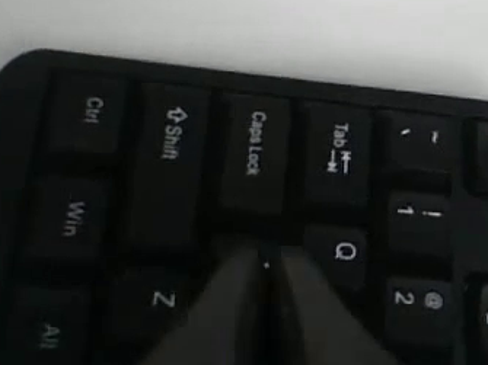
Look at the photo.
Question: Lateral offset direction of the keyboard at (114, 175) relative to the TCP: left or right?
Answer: left

